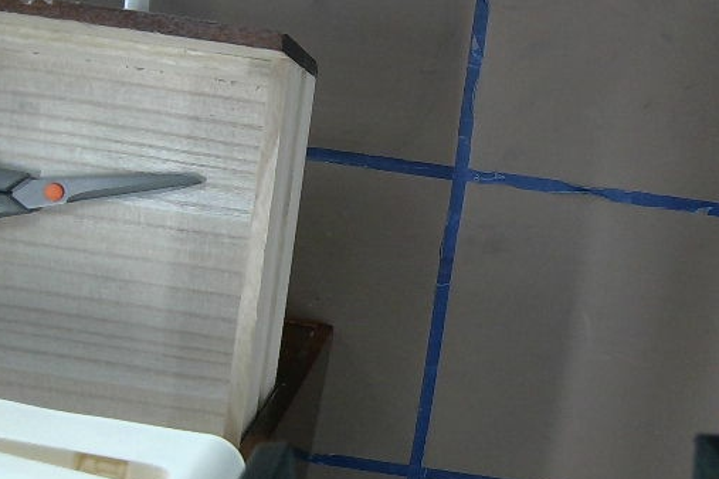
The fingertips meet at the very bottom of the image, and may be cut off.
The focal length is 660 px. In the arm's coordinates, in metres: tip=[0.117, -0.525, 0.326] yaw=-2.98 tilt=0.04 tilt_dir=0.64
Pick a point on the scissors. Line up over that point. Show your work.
Scissors: pixel (13, 193)
Spot straight below the gripper: (472, 244)
Offset right in the image ≈ -0.258 m
Offset up in the image ≈ 0.052 m
Image right, in the arm's axes = (cos(yaw), sin(yaw)) = (cos(-2.98), sin(-2.98)) = (-0.987, -0.161)
Image up, in the arm's axes = (-sin(yaw), cos(yaw)) = (0.161, -0.987)
Move = offset right × image right + offset up × image up = -0.258 × (-0.987, -0.161) + 0.052 × (0.161, -0.987) = (0.263, -0.010) m
New position = tip + move = (0.117, -0.525) + (0.263, -0.010) = (0.380, -0.535) m
Length of the move = √(0.263² + (-0.010)²) = 0.263 m
Lined up already (within 0.02 m)? 0.263 ≥ 0.02, so no
